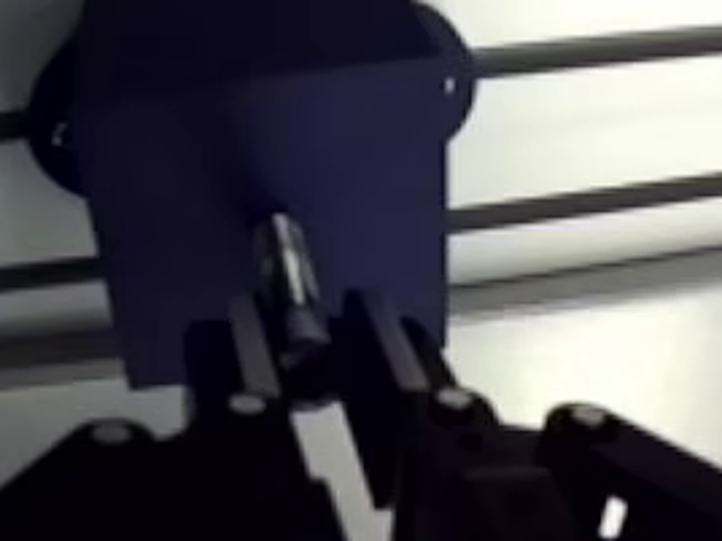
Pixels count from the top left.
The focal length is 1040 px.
camera range to the dark blue block located at <265, 160>: 204 mm
depth at the small metal bolt located at <284, 262>: 194 mm
sensor-to-point <20, 76> distance: 255 mm
the small metal bolt located at <284, 262> to point <607, 286> straight line: 162 mm
camera-to-point <607, 286> distance: 326 mm
depth to point <518, 378>: 338 mm
